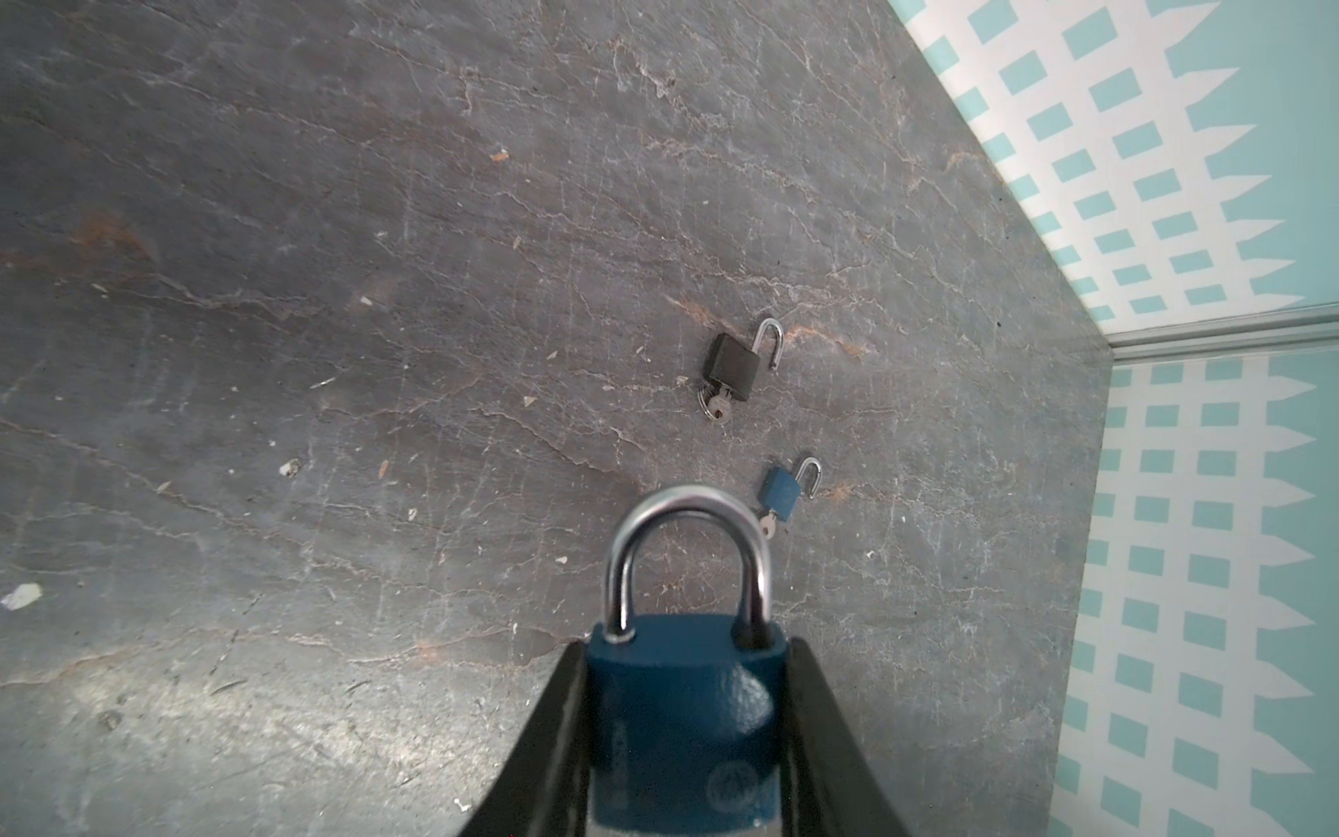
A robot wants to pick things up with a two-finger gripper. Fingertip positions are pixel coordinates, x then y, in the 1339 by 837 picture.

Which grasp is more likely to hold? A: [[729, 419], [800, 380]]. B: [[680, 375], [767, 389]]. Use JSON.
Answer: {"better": "B", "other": "slips"}

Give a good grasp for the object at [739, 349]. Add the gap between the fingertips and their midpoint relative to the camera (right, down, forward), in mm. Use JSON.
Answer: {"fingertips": [[690, 361], [755, 402]], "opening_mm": 54, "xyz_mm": [28, -13, 287]}

